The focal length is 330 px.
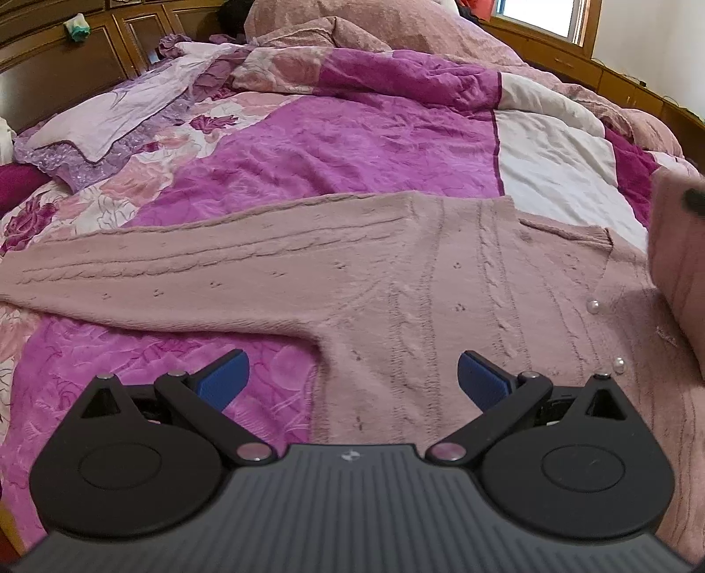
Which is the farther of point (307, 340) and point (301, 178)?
point (301, 178)

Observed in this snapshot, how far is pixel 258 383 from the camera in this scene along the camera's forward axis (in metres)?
0.190

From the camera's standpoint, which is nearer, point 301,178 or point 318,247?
point 318,247

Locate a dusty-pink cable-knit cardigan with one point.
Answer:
[397,282]

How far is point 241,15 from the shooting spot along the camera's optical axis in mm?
1024

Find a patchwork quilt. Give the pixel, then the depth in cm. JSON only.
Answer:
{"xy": [353, 137], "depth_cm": 44.1}

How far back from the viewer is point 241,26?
105.6 cm

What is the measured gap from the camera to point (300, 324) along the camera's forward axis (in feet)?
0.687

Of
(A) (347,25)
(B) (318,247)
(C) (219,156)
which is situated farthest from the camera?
(A) (347,25)

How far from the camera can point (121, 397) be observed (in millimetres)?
68

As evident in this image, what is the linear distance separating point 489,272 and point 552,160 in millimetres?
392

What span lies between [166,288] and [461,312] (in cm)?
23.1

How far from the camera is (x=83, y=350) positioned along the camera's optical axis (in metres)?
0.180

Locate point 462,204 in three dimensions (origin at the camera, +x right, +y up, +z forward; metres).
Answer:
(0.119, 0.078, 0.338)

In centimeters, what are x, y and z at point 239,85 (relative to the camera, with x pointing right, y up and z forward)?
(-27.2, 45.8, 66.0)

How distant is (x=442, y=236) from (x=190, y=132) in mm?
442

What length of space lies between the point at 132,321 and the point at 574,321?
1.170 feet

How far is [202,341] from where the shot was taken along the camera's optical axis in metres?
0.208

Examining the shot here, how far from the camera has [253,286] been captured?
237mm
